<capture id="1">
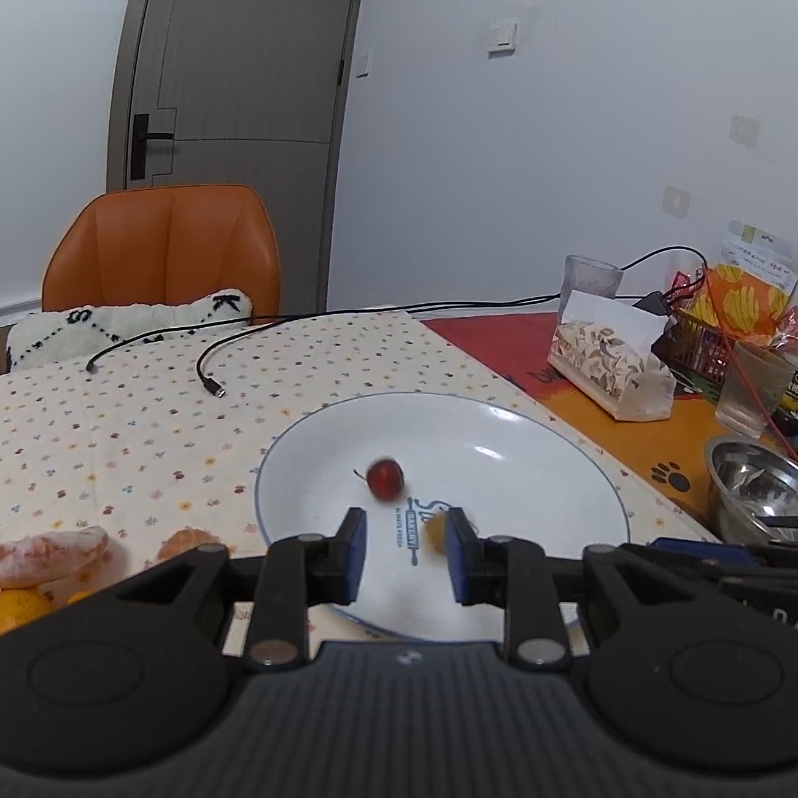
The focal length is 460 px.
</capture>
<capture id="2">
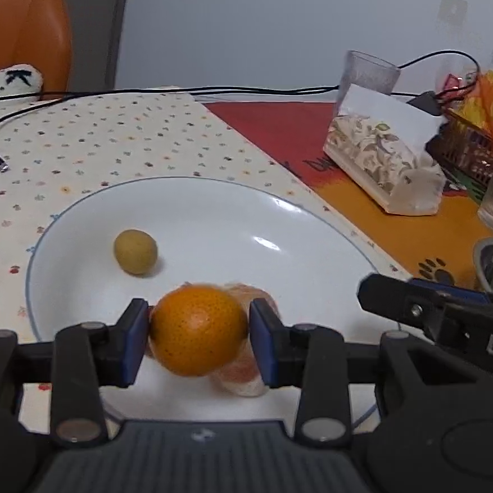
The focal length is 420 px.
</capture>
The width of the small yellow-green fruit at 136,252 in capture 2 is 2.7cm.
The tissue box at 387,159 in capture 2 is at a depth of 40.0cm.
